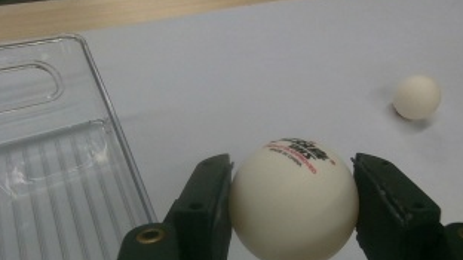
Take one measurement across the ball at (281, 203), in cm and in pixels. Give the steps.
True size ≈ 3.3 cm
Edges: (230, 203), (358, 203)
Size in the image = 358 - 230 = 128 px
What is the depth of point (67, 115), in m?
0.25
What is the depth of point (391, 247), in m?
0.07
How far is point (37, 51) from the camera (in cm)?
19.0
